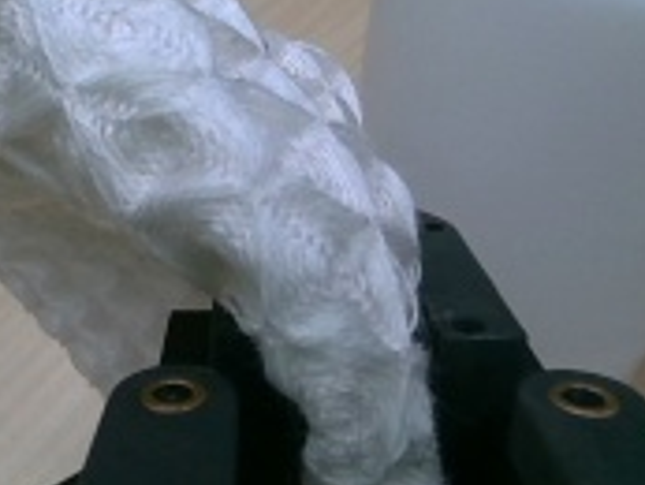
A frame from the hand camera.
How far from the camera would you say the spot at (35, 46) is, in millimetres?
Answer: About 71 mm.
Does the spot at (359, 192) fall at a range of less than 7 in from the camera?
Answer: yes
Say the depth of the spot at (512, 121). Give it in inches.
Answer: I'd estimate 5.4 in.
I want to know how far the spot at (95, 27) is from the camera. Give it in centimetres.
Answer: The spot at (95, 27) sits about 7.1 cm away.
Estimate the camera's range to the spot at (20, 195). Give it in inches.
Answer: Depth: 3.6 in.
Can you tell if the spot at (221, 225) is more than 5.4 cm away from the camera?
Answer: yes
